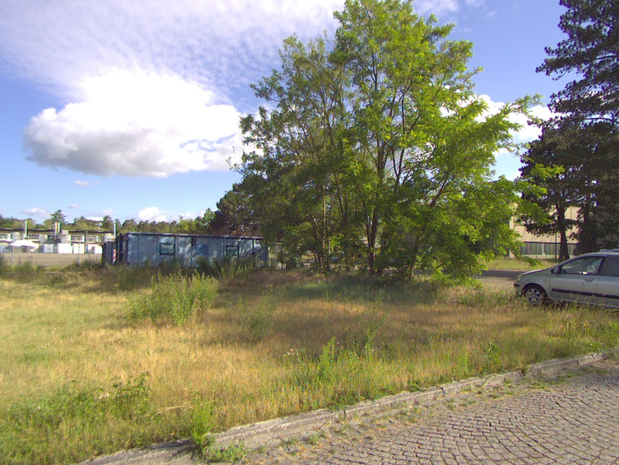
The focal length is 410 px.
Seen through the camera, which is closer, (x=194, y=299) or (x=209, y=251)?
(x=194, y=299)

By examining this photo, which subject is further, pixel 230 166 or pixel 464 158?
pixel 230 166

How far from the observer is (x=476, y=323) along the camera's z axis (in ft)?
27.1

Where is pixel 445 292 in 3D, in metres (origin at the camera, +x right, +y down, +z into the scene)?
(3.80, 1.62, 11.71)

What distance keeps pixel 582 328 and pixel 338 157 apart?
837cm

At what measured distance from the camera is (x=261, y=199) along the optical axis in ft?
58.7

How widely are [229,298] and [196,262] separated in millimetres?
6662

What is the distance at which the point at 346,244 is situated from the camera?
1414cm

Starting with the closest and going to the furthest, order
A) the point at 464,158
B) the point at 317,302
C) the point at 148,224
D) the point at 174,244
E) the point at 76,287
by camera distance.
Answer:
the point at 317,302 < the point at 464,158 < the point at 76,287 < the point at 174,244 < the point at 148,224

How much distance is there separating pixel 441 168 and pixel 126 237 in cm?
1224

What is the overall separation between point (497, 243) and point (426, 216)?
2343mm

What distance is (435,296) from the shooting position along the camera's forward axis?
11.3 m

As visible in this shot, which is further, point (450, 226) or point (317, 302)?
point (450, 226)

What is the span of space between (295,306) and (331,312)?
89 cm

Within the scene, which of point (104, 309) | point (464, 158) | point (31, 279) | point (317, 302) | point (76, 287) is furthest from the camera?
point (31, 279)

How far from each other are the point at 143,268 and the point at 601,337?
13.9 meters

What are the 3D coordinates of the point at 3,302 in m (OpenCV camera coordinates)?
(-7.49, 1.65, 9.85)

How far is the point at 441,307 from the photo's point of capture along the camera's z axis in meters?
10.0

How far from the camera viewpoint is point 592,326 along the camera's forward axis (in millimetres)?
7465

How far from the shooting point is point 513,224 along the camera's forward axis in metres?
12.2

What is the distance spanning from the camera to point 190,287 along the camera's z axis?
8.38 m

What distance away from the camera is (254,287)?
12748mm

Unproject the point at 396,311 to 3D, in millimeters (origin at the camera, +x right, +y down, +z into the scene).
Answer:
(1959, 1721, 9421)
